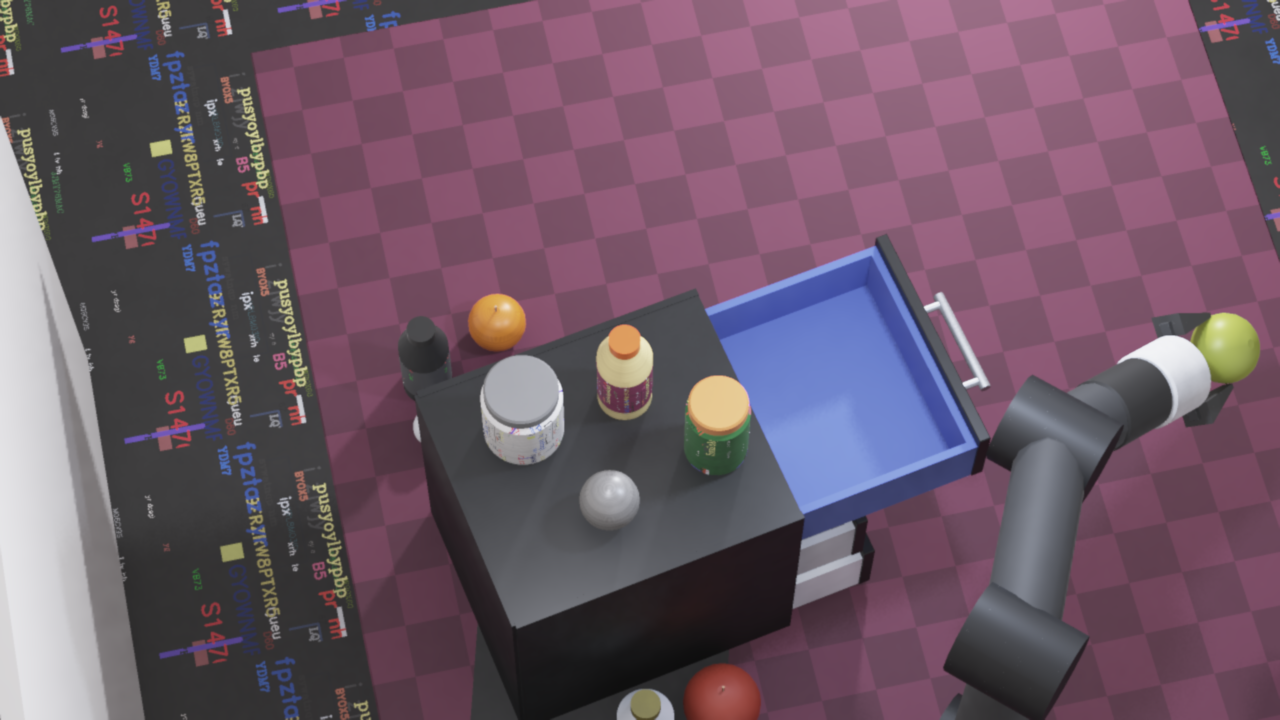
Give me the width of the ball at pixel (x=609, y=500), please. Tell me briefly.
The real width of the ball at pixel (x=609, y=500) is roughly 0.2 feet.
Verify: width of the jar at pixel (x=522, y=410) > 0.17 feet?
yes
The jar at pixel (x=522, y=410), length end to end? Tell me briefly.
Lengthwise, the jar at pixel (x=522, y=410) comes in at around 0.4 feet.
